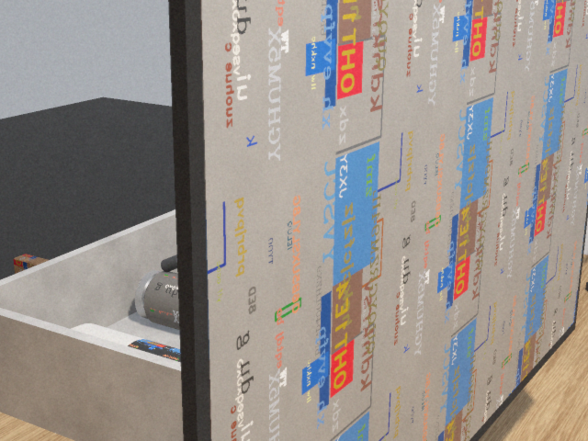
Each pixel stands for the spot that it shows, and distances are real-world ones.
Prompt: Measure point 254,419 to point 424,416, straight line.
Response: I get 21.6 centimetres.

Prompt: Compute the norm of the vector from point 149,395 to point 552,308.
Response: Roughly 38.8 centimetres in a straight line.

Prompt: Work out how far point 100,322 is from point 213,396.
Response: Roughly 83.1 centimetres in a straight line.

